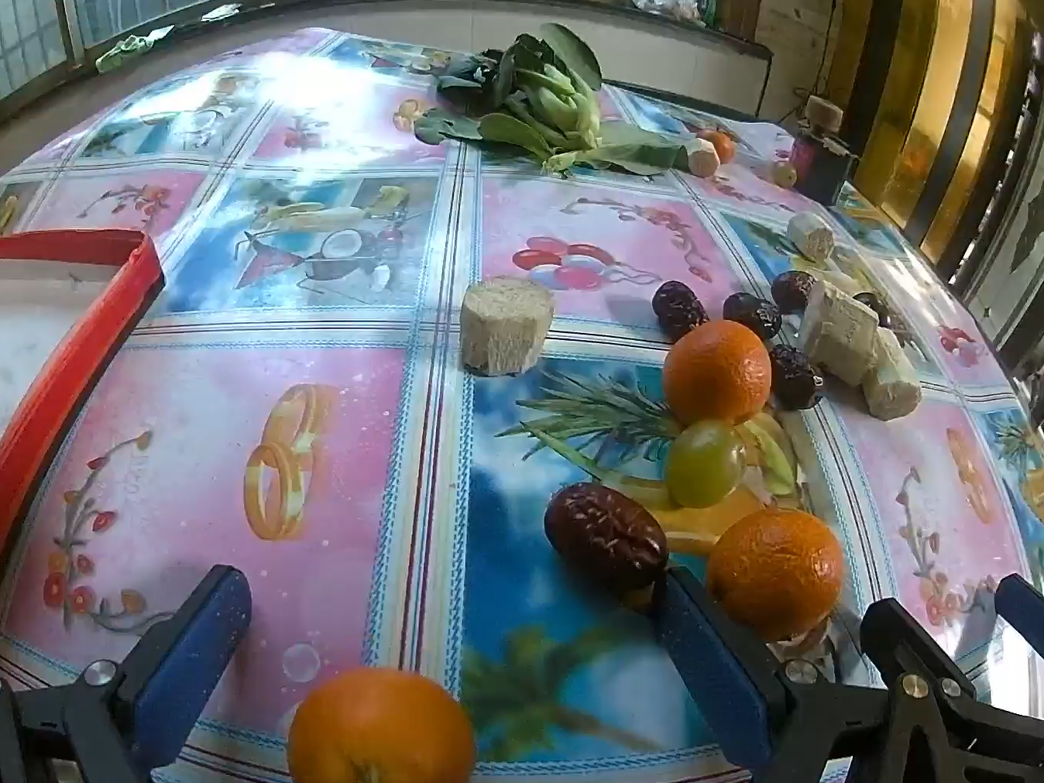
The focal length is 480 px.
If the red date were moved to the other side of the orange at (380, 749), which way would it travel in the picture, left or right?

left

Moving leftward in the image from the red date, is the gripper heading away from or toward the orange at (380, 749)?

toward

Ignoring the half of the frame that the green grape at (705, 464) is missing from, which half remains to look at, right or left?

right

Treated as a south-up map, would the orange at (380, 749) lie to the north of the red date?

yes

Does a leftward nudge carry the green grape at (705, 464) away from the centre or toward the centre of the image?

toward the centre

